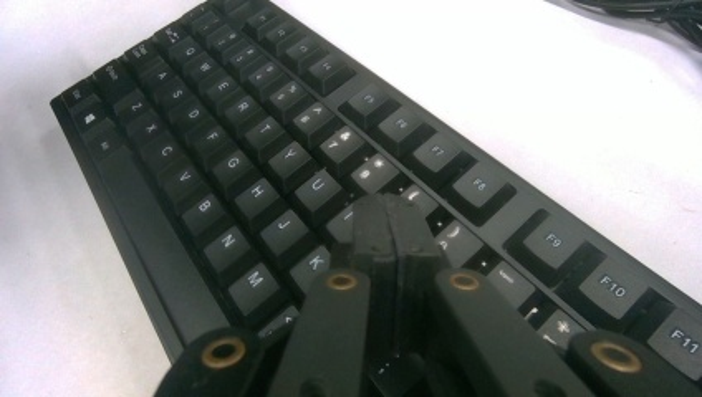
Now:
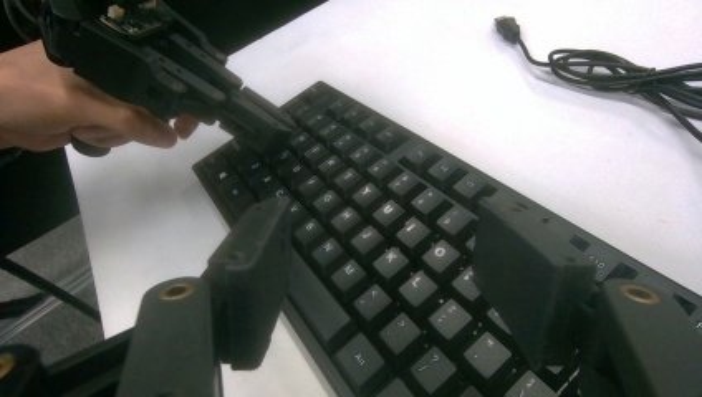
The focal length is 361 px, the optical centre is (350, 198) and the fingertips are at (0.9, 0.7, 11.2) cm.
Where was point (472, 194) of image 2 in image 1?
[440, 166]
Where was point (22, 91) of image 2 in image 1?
out of view
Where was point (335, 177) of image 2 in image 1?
[247, 130]
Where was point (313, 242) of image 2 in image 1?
[208, 231]
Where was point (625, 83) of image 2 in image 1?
[650, 7]
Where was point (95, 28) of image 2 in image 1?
out of view
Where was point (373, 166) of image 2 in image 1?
[301, 114]
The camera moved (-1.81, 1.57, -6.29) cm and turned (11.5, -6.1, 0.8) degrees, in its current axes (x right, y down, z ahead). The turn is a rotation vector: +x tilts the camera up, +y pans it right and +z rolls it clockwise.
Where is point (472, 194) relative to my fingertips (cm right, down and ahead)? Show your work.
In image 1: (440, 166)
Lens distortion: small
Corrected for the turn = (440, 166) rotated by (-11.5, 6.1, -0.8) degrees = (482, 237)
Shift in y = 237 - 194 = 43 px
Pixels from centre = 237 - 198 = 39 px
Depth = (focal length * move down - pixels from centre * move ahead) / shift = (361 * 1.57 - 39 * (-6.29)) / 43 = (566.77 - (-245.31)) / 43 = 812.08 / 43 = 18.9 cm
Right of the camera = (x - centre x) * depth / focal length = (472 - 350) * 18.9 / 361 = 6.4 cm
Down from the camera = (y - centre y) * depth / focal length = (194 - 198) * 18.9 / 361 = -0.2 cm
From the fingertips = (right, down, depth) - fingertips = (6.4, -0.2, 18.9) - (0.9, 0.7, 11.2) = (5.5, -0.9, 7.7) cm
Between the fingers? no
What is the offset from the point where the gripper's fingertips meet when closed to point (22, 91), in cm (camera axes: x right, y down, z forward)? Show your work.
In image 1: out of view, so can't triangulate
Depth ~ 20.2 cm
Right of the camera = (x - centre x) * depth / focal length = (22 - 350) * 20.2 / 361 = -18.4 cm
Down from the camera = (y - centre y) * depth / focal length = (91 - 198) * 20.2 / 361 = -6.0 cm
From the fingertips = (right, down, depth) - fingertips = (-18.4, -6.0, 20.2) - (0.9, 0.7, 11.2) = (-19.3, -6.7, 9.0) cm
Between the fingers? no
